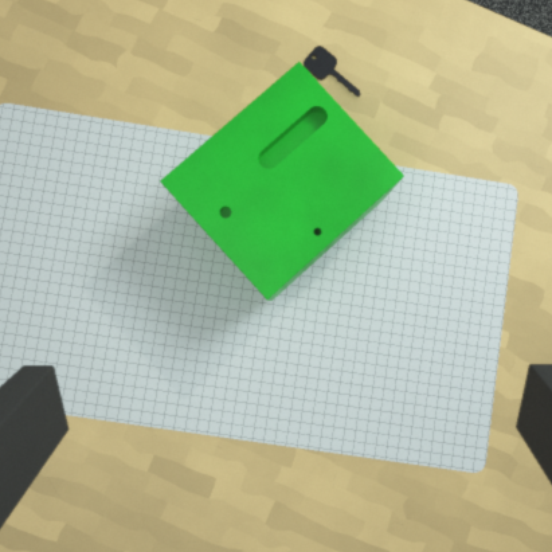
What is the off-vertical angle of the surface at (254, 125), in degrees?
90
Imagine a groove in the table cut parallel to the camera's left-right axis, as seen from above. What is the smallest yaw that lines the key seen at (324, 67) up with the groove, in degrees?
40
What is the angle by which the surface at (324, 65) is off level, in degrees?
0
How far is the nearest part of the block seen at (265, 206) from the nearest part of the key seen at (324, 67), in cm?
3.0
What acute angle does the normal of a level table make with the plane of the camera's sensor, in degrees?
86
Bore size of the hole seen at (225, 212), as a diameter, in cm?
0.8
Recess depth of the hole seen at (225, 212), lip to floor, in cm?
0.6
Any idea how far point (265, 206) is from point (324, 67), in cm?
15.4
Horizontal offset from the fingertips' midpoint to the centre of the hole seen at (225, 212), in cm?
8.9
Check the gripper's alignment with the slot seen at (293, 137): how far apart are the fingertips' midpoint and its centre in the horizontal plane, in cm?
12.7
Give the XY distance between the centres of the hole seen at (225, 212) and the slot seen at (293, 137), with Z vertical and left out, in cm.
6.6
